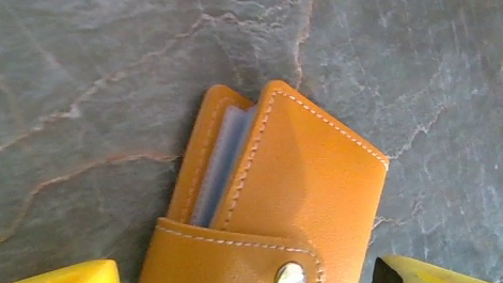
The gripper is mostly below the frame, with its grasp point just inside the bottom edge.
**Question:** Looking down the gripper's axis, how far ahead of the tips is the card holder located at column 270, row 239 in cm? Round it.
**Answer:** 2 cm

